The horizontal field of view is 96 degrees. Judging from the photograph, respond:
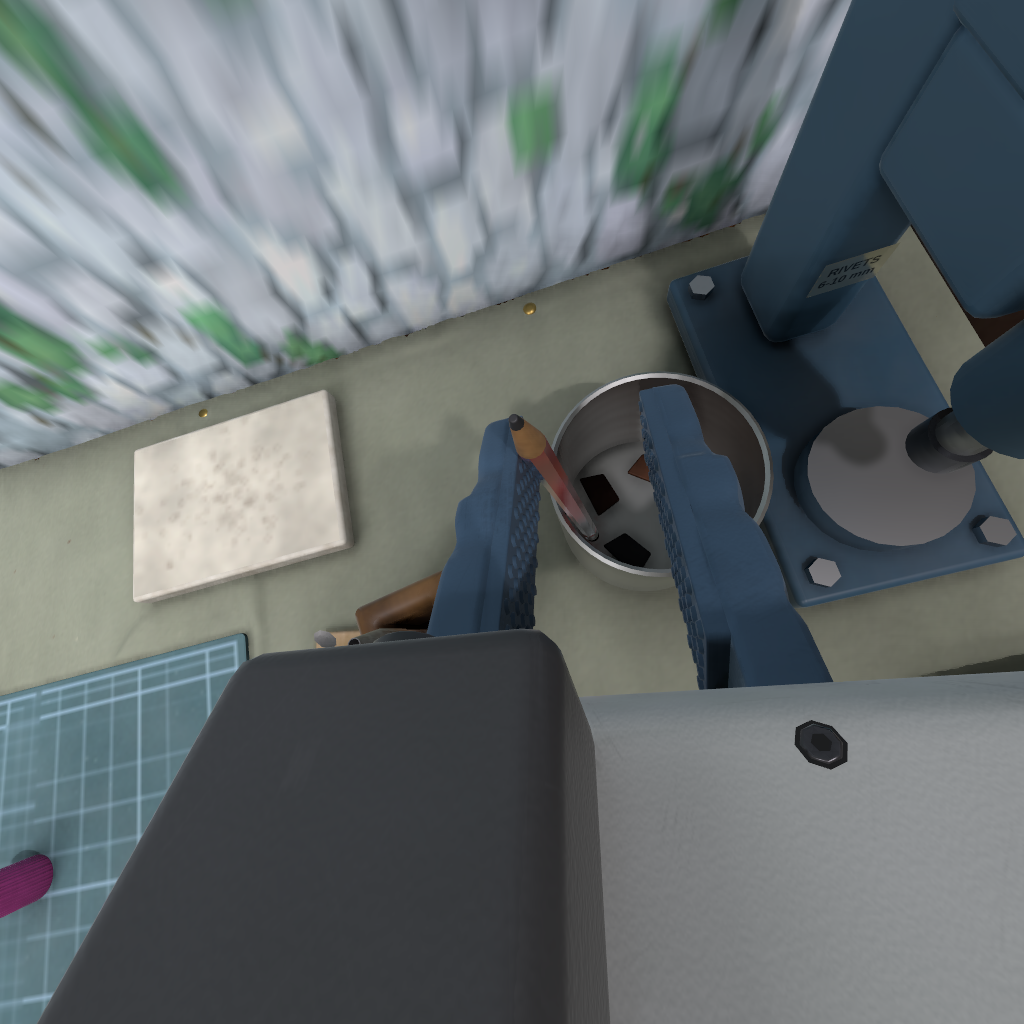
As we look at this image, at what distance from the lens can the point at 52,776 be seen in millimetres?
285

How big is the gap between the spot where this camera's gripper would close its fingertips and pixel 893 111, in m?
0.152

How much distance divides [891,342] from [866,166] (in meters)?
0.120

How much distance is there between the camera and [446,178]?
0.743 feet

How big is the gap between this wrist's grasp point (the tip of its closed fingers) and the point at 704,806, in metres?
0.105

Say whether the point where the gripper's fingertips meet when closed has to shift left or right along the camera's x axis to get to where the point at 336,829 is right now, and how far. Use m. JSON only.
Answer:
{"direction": "left", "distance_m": 0.018}

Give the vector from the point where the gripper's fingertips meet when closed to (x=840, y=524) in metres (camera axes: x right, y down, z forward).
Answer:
(0.144, 0.025, 0.075)

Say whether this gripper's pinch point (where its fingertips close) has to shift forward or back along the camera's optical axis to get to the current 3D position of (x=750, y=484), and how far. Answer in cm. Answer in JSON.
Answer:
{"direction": "forward", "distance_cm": 6.5}

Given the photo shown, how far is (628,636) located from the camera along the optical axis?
0.812ft

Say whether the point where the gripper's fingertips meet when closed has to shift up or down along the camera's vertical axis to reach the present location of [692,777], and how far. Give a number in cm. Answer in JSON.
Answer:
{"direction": "down", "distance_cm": 4.5}

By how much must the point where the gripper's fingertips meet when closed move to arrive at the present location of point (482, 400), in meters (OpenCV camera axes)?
(-0.026, -0.053, 0.163)

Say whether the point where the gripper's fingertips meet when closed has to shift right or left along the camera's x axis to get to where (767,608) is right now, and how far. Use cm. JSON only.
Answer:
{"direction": "right", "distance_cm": 3.0}

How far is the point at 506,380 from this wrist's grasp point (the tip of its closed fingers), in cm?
17.7

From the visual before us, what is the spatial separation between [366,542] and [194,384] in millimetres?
174

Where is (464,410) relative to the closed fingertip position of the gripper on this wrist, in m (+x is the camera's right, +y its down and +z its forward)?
(-0.038, -0.047, 0.164)

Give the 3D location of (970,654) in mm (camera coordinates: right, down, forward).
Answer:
(218, 68, 218)

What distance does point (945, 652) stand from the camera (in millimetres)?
220

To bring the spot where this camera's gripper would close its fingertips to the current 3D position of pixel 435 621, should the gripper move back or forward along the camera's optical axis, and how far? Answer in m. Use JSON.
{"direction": "back", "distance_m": 0.054}

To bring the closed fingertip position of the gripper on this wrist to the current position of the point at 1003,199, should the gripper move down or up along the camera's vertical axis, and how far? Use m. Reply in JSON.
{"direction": "up", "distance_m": 0.060}

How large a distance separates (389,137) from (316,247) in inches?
2.78
